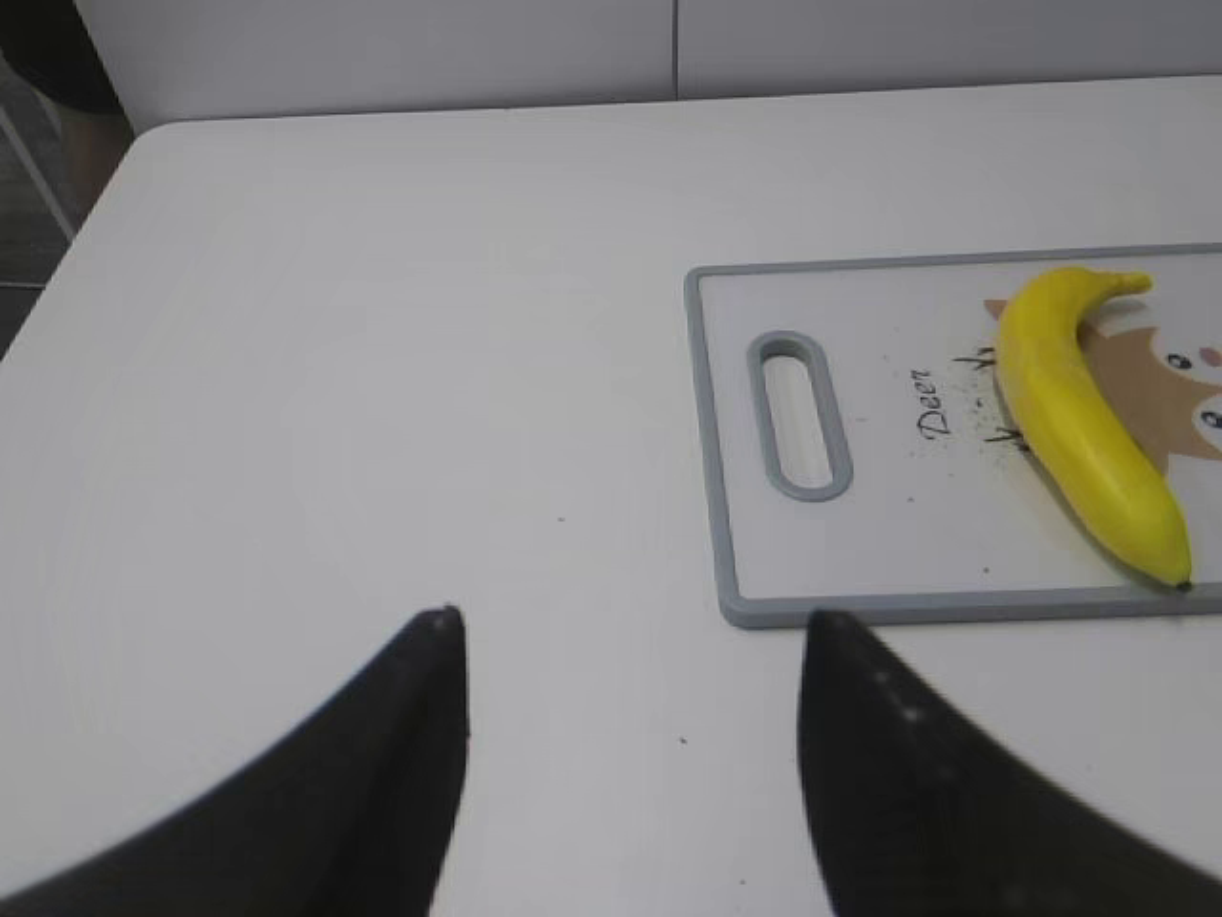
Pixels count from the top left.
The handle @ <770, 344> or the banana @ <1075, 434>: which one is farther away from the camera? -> The handle.
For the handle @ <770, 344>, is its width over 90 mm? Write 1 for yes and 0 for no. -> 0
